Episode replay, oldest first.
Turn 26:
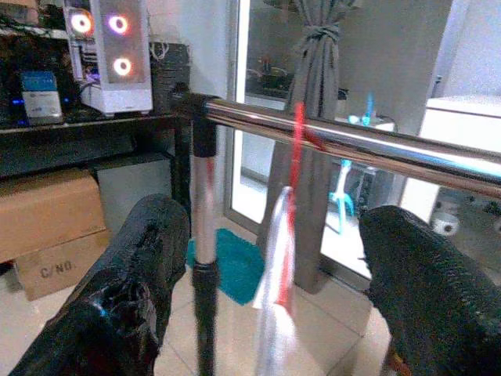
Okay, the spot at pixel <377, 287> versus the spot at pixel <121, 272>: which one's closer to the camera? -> The spot at pixel <121, 272>
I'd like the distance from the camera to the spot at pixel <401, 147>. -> 17.8 cm
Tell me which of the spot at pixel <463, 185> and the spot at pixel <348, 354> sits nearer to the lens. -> The spot at pixel <463, 185>
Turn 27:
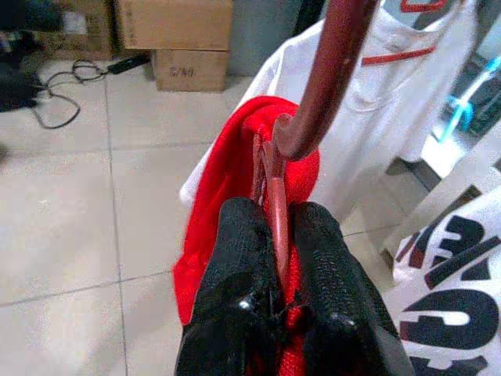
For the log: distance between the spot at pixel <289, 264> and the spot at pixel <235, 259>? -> 1.4 cm
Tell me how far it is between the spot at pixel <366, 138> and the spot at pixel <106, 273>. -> 74.4 cm
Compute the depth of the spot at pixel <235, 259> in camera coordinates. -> 6.4 cm
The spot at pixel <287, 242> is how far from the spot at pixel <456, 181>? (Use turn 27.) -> 93.9 cm
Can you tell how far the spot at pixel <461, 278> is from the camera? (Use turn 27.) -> 32.2 cm
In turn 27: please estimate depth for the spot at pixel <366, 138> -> 51.0 cm
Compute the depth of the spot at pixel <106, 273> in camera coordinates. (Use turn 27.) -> 85.2 cm
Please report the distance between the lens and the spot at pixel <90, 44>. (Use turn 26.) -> 115.4 cm
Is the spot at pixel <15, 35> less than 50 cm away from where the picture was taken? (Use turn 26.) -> No
